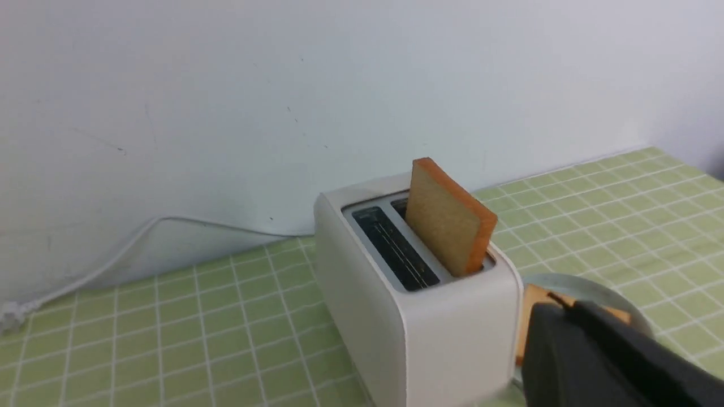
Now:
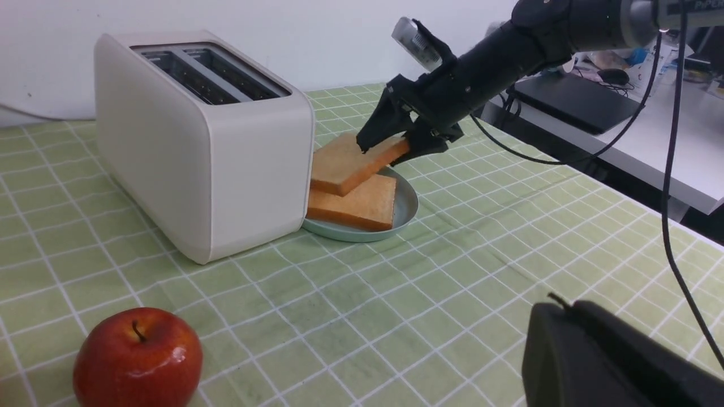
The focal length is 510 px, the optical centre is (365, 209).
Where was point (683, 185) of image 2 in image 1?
out of view
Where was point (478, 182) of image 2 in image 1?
out of view
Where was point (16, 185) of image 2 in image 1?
[253, 315]
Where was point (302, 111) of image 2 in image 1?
[506, 283]
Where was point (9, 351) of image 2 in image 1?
out of view
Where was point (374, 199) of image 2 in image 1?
hidden
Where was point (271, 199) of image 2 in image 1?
[471, 373]
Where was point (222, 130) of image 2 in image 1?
[419, 321]
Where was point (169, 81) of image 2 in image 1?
[370, 255]
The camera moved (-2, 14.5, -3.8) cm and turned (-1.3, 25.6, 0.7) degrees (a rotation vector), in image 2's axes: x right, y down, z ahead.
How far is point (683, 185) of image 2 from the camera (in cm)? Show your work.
Same point in image 1: out of view, so can't triangulate
Depth by eye: about 93.2 cm
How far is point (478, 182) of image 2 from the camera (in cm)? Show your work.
Same point in image 1: out of view, so can't triangulate
Depth by eye: about 77.9 cm
